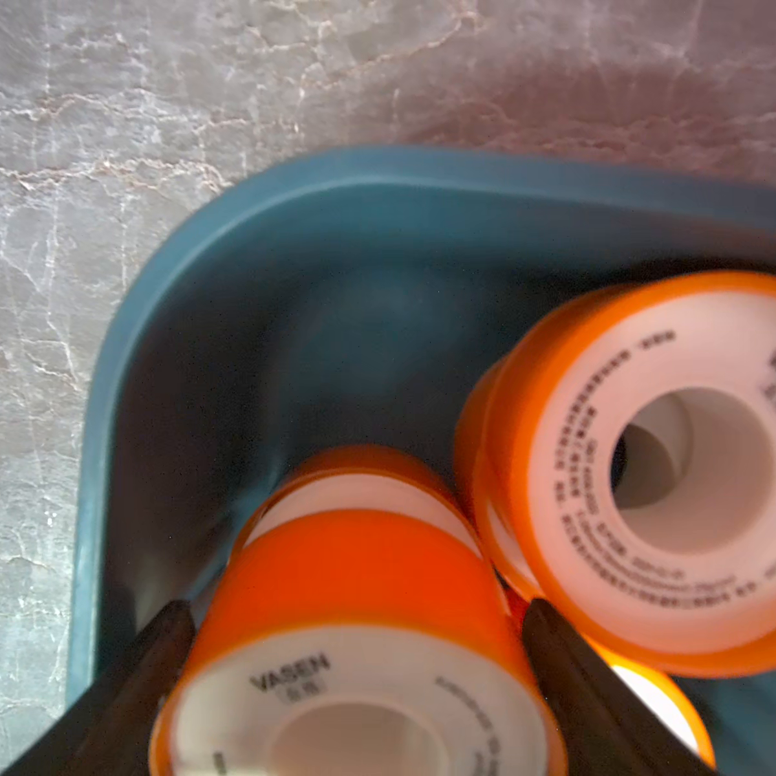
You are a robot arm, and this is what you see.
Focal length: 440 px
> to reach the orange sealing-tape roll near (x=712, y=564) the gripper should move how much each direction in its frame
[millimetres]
70 right, 20 up and 1 back
